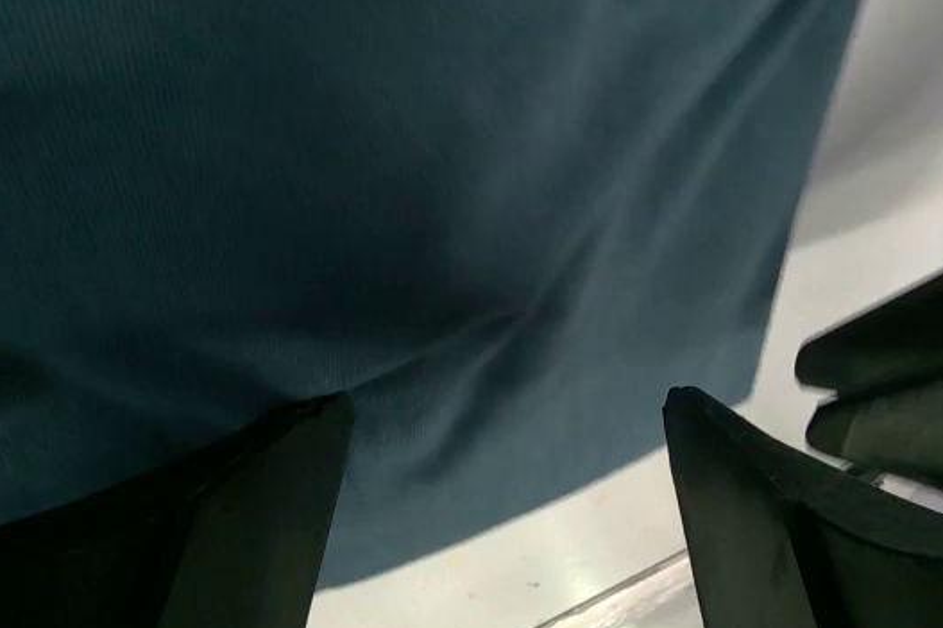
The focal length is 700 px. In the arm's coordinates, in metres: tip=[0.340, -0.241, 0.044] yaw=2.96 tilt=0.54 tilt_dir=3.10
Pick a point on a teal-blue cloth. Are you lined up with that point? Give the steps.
Teal-blue cloth: at (444, 149)
Where the gripper would land: (474, 355)
Error right in the picture ≈ -0.003 m
Error up in the picture ≈ 0.056 m
Picture right, in the arm's axes = (cos(yaw), sin(yaw)) = (cos(2.96), sin(2.96)) = (-0.984, 0.181)
Picture up, in the arm's axes = (-sin(yaw), cos(yaw)) = (-0.181, -0.984)
Move = error right · picture right + error up · picture up = -0.003 · (-0.984, 0.181) + 0.056 · (-0.181, -0.984) = (-0.007, -0.056) m
Target = tip + move = (0.340, -0.241) + (-0.007, -0.056) = (0.333, -0.297) m
Length of the move = √((-0.007)² + (-0.056)²) = 0.056 m
Lined up (within 0.02 m)? 0.056 ≥ 0.02, so no
